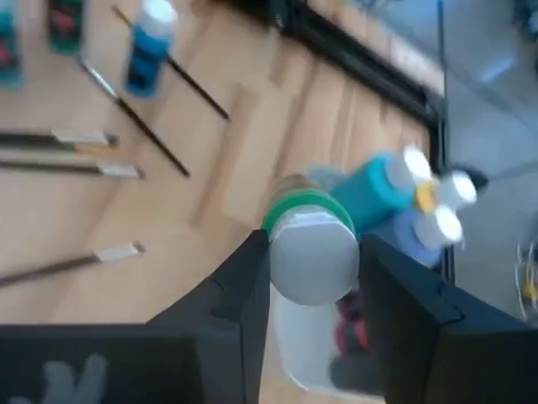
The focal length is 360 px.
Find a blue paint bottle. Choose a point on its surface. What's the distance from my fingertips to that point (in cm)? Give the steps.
Where the fingertips would meet: at (321, 265), depth ≈ 10.9 cm
Blue paint bottle: at (152, 33), depth ≈ 30.8 cm
Forward = object depth − fingertip depth = 30.8 − 10.9 = 19.9 cm
Right of the fingertips ≈ -12.4 cm
Down from the fingertips ≈ -16.4 cm
Straight-line distance = √(forward² + right² + down²) = √(19.9² + (-12.4)² + (-16.4)²) = 28.6 cm
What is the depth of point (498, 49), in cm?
337.2
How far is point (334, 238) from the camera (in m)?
0.101
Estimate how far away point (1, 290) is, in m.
0.258
